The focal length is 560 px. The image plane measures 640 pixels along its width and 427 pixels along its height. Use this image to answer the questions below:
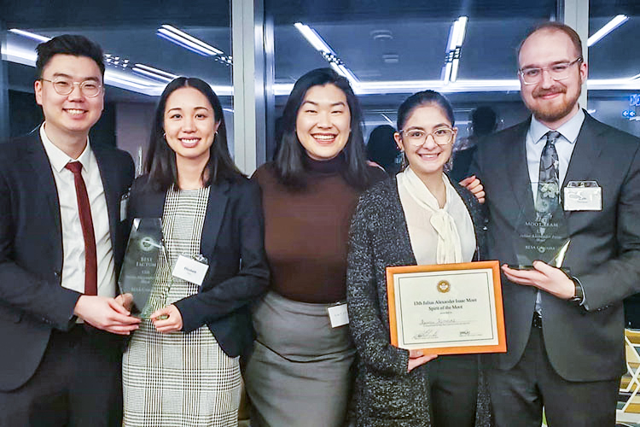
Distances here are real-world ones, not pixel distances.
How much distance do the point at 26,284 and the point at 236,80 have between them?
156cm

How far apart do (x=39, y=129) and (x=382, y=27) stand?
6.82 feet

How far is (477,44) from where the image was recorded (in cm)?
347

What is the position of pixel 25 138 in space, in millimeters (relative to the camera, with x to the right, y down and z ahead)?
(-993, -252, 1875)

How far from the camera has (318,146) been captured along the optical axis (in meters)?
2.01

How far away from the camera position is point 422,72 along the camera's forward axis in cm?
339

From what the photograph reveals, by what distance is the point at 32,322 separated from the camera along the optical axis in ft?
5.93

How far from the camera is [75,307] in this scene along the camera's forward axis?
1.75 metres

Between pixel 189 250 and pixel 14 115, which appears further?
pixel 14 115

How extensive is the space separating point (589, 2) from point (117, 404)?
2782 mm

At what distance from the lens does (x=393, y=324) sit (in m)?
1.78

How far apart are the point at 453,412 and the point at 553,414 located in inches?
13.5

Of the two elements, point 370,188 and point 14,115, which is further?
point 14,115

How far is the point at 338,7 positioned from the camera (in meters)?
3.19

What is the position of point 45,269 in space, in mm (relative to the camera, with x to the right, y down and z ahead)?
(-888, 181, 1802)

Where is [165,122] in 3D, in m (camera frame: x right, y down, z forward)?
(-0.53, -0.31, 1.93)

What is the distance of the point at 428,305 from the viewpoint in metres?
1.77

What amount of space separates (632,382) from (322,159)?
2.09 metres

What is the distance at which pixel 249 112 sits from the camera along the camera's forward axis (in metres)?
2.91

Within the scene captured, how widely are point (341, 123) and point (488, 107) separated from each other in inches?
51.8
